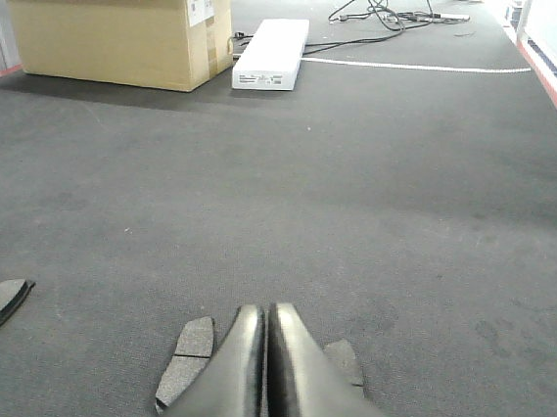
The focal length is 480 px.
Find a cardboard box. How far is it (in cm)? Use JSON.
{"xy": [172, 44], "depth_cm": 103.3}
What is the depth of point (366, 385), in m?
0.406
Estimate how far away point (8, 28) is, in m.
1.275
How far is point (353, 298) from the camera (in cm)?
49.8
